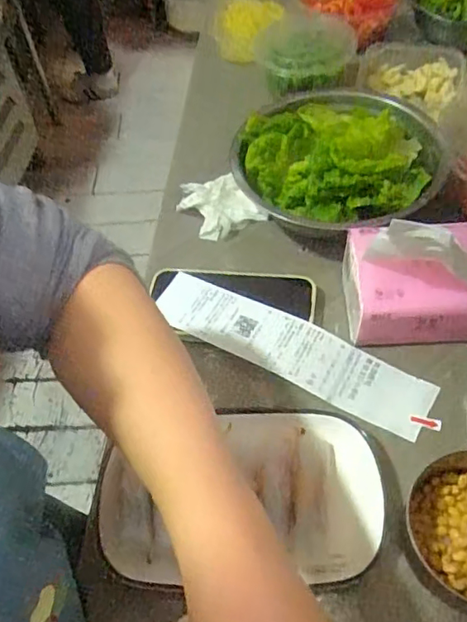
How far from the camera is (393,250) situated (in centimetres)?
41.8

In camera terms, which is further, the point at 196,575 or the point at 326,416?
the point at 326,416

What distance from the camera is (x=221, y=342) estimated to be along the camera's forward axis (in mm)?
470

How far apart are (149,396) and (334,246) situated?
29.2 cm

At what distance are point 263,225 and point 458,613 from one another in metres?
0.371

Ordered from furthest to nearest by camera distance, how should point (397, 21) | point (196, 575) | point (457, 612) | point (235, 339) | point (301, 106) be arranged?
point (397, 21) → point (301, 106) → point (235, 339) → point (457, 612) → point (196, 575)

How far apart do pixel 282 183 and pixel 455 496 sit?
318mm

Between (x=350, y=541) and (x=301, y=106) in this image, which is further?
(x=301, y=106)

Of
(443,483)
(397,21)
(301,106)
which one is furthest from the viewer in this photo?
(397,21)

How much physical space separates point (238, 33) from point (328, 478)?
56.6 cm

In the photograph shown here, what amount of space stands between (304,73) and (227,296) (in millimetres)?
260

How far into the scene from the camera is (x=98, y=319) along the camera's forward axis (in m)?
0.298

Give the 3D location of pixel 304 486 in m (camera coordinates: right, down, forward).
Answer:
(0.050, 0.125, 0.385)

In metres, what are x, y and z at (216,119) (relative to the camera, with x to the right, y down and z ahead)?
(-0.025, -0.283, 0.850)

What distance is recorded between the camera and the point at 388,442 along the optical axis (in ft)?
1.384

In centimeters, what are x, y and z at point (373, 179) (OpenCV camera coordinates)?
(12.4, -11.6, 50.4)

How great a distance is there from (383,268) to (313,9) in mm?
419

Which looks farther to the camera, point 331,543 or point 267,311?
point 267,311

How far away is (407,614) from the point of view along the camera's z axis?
351mm

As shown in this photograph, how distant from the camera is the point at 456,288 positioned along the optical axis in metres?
0.436

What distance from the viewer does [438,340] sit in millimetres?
463

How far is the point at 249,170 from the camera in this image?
537mm

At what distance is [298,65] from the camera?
581 mm
